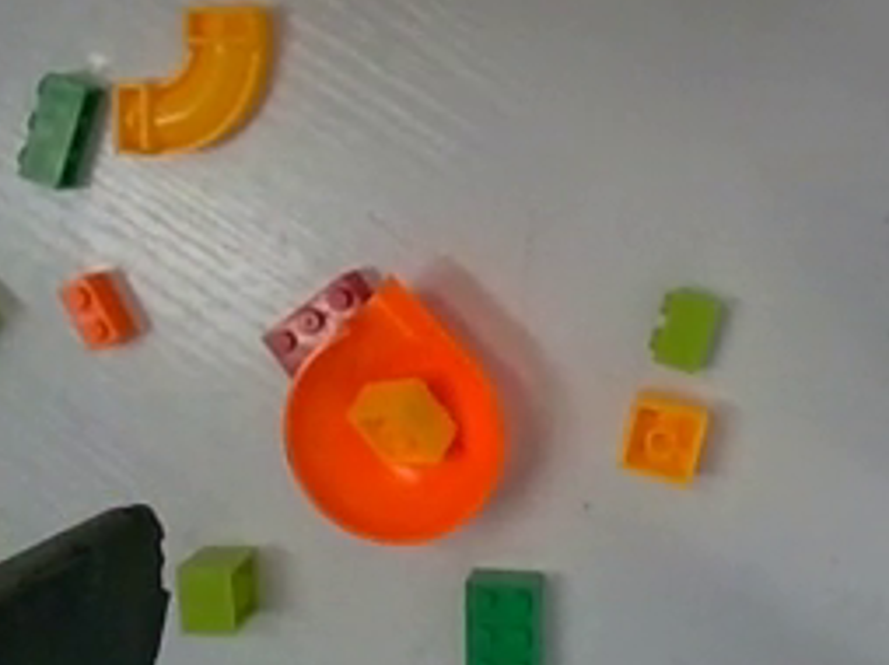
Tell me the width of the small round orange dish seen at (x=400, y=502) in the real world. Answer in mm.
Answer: 48 mm
